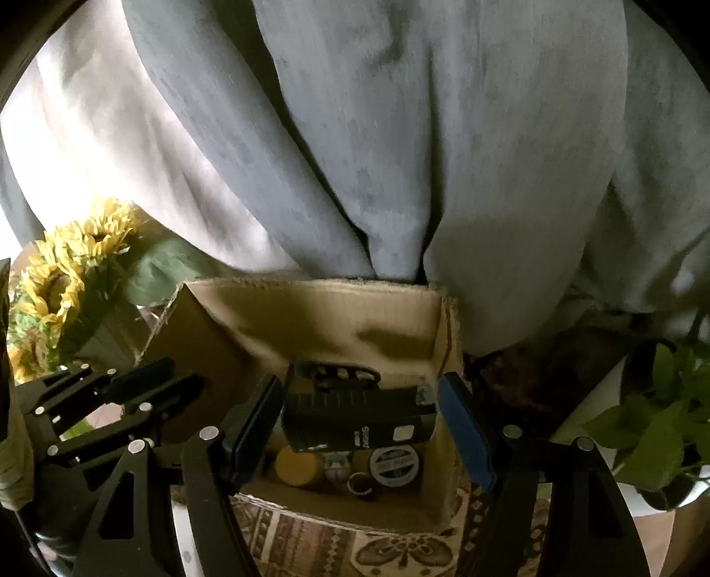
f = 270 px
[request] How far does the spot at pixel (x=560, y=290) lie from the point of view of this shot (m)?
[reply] 0.154
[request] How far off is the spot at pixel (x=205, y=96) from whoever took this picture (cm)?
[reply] 9.6
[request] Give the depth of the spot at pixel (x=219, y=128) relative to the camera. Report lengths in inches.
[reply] 4.6
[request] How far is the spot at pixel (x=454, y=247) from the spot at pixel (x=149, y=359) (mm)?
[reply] 243
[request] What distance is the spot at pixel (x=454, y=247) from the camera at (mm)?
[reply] 150
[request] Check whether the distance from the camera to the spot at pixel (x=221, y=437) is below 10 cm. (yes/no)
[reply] yes
